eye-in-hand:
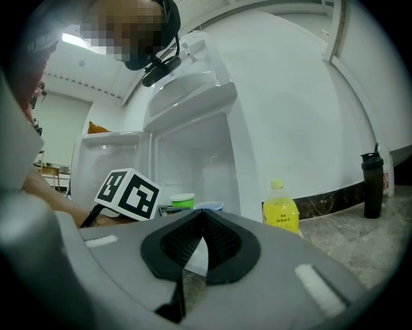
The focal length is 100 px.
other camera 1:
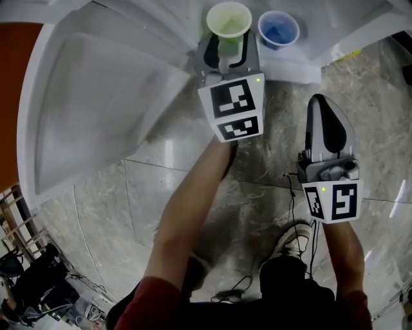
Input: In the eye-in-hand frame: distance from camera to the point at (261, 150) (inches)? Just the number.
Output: 13.7
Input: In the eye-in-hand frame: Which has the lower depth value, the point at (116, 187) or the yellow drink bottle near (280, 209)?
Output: point at (116, 187)
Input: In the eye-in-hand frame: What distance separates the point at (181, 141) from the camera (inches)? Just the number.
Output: 12.7
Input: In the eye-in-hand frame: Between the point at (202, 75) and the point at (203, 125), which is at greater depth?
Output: point at (203, 125)
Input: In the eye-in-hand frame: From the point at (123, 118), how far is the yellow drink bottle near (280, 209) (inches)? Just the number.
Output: 139.5
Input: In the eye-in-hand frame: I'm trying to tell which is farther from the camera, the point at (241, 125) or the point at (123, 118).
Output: point at (123, 118)
